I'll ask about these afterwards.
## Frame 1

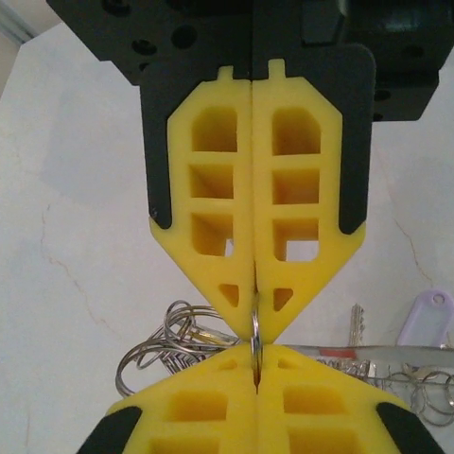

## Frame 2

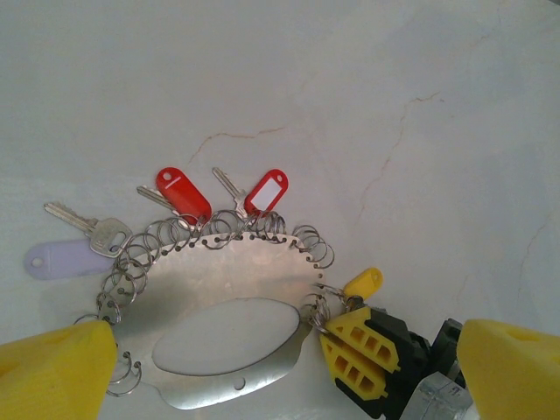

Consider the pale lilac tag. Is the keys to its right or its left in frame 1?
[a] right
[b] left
b
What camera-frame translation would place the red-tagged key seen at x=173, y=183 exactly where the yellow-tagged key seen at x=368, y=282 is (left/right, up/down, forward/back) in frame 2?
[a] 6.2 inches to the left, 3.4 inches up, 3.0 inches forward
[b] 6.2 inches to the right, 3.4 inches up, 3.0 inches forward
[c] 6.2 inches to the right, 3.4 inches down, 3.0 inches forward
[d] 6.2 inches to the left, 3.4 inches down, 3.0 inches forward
c
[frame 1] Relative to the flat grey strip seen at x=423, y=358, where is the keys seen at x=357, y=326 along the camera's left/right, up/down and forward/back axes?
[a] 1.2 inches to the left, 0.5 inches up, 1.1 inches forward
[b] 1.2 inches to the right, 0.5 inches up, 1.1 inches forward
a
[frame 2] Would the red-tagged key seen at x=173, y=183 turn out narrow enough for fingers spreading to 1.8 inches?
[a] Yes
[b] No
a
